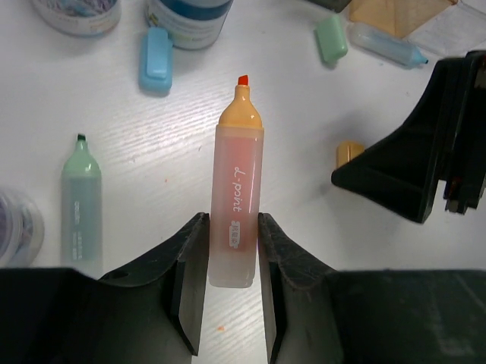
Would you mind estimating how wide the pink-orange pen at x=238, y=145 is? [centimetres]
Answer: approx. 2.2 cm
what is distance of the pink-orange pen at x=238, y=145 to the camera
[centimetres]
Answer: approx. 13.8 cm
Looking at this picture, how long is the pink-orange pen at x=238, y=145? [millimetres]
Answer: approx. 103 mm
